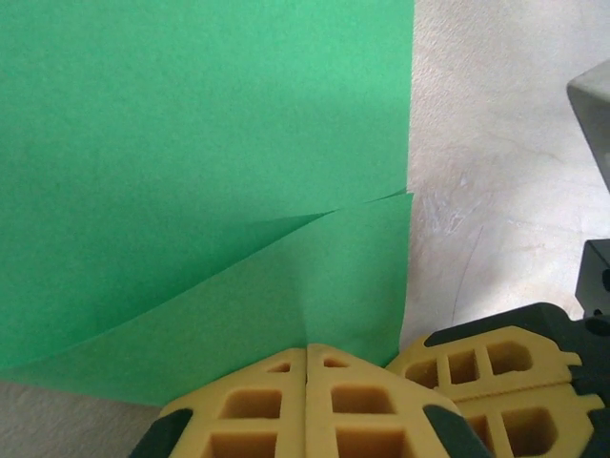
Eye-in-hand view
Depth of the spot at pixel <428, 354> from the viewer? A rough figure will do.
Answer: 110 mm.
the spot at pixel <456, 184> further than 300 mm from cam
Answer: No.
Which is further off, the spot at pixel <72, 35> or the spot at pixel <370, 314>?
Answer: The spot at pixel <370, 314>.
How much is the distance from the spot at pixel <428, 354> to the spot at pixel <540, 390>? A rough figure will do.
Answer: 31 mm.
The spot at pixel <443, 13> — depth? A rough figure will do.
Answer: 100 mm.
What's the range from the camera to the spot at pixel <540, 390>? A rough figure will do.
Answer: 85 mm.
